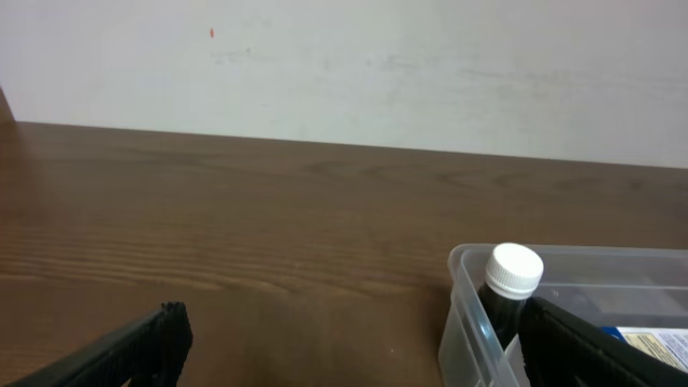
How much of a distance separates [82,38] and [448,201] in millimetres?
602

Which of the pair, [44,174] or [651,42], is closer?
[44,174]

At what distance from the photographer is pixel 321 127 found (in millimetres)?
604

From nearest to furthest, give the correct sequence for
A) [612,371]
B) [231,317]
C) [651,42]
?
[612,371]
[231,317]
[651,42]

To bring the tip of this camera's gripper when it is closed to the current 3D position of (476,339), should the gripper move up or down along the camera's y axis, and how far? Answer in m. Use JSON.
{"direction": "down", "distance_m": 0.042}

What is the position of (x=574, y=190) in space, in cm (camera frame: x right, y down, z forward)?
(35.8, -0.6, 54.5)

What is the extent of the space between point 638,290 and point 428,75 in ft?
1.327

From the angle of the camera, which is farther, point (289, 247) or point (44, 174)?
point (44, 174)

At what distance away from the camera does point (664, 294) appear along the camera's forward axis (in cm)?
27.4

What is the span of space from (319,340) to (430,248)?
0.563 feet

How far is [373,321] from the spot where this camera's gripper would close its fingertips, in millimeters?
225

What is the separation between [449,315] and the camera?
244mm

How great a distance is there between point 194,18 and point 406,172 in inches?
15.56

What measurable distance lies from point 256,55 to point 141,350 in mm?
534

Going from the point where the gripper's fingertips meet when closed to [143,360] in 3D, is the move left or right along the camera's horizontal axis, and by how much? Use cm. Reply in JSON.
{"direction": "left", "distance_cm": 4.7}

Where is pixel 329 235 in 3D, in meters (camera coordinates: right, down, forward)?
(-0.020, 0.048, 0.401)

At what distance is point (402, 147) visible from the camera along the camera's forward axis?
0.625m

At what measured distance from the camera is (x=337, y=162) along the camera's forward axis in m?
0.562

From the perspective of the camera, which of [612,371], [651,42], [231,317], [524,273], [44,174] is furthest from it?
[651,42]

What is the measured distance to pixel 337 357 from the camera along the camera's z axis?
273 millimetres

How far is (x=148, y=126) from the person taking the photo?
1.962ft

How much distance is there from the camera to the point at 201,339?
0.910 feet

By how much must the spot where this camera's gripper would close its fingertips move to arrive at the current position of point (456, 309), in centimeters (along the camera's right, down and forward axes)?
(7.0, 3.9, 12.6)

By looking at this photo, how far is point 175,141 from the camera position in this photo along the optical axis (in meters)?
0.580

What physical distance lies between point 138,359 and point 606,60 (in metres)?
0.706

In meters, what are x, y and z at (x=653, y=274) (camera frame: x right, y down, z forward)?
(0.235, 0.062, 0.266)

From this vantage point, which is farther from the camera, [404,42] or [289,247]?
[404,42]
